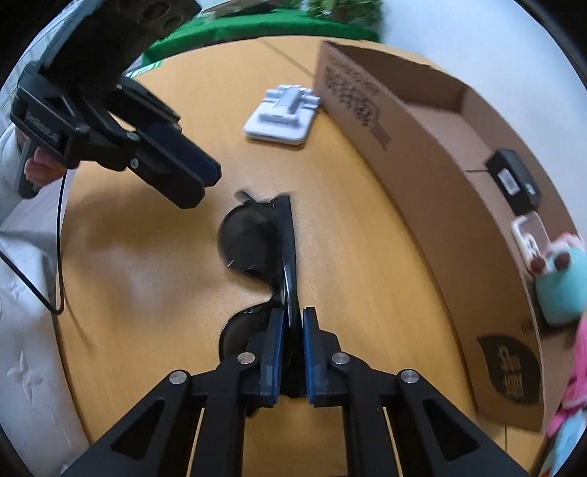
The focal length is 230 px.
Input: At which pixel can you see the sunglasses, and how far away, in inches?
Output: (250, 239), 5.9 inches
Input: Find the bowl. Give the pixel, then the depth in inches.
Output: Not found.
